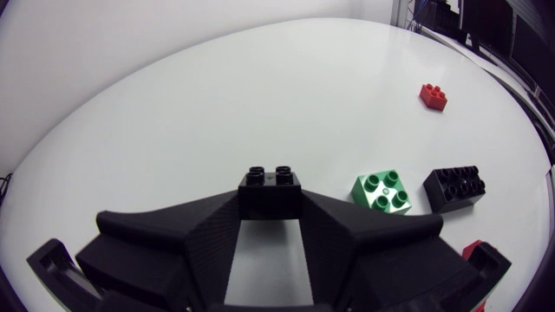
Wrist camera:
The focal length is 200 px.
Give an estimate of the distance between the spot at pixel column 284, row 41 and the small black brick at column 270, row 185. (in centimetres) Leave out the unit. 36.3
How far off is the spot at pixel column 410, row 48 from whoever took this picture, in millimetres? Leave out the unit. 373
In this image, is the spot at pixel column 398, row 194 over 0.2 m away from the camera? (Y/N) N.
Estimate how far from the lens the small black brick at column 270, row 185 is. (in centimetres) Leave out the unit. 10.1
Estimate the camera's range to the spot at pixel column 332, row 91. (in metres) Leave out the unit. 0.225
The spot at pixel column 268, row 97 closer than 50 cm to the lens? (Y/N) Y.
